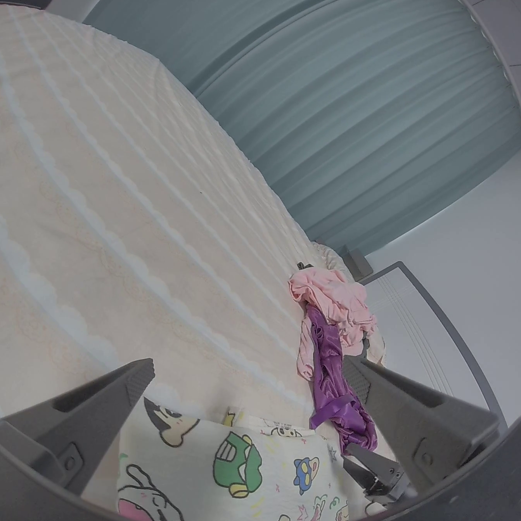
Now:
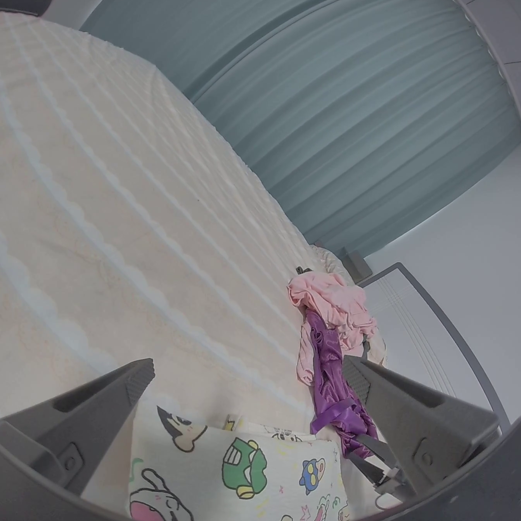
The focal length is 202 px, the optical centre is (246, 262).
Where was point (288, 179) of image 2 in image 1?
[289, 176]
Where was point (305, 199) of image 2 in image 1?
[307, 196]
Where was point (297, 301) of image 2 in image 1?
[298, 296]
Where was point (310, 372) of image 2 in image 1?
[310, 367]
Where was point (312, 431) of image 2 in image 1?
[311, 427]
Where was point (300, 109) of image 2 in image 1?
[303, 105]
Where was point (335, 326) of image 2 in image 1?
[336, 322]
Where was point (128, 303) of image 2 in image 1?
[129, 292]
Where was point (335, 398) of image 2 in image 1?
[335, 393]
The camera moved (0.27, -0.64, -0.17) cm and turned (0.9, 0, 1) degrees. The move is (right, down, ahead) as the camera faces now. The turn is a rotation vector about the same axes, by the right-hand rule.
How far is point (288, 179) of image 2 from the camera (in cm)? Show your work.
Same point in image 1: (289, 176)
Lens distortion: small
With the camera's turn undone = (289, 176) rotated by (-0.9, 0, -1) degrees = (287, 179)
Shift in x = 287 - 288 = -1 px, too small to triangulate
Depth: about 128.6 cm
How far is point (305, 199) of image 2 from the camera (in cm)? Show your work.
Same point in image 1: (307, 196)
Lens distortion: small
With the camera's turn undone = (307, 196) rotated by (-0.9, 0, -1) degrees = (306, 198)
Shift in x = 306 - 305 = 1 px, too small to triangulate
Depth: about 133.5 cm
